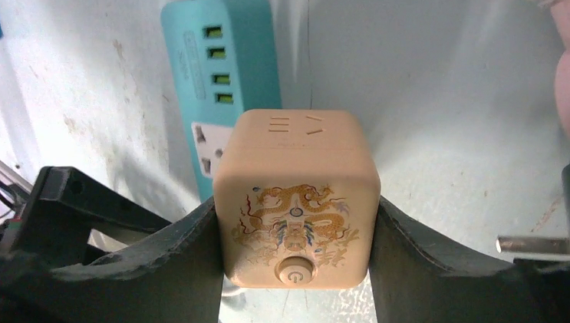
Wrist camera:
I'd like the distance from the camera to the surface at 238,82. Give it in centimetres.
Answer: 15.6 centimetres
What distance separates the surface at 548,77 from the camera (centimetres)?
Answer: 11.2 centimetres
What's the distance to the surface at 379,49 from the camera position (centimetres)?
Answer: 14.2 centimetres
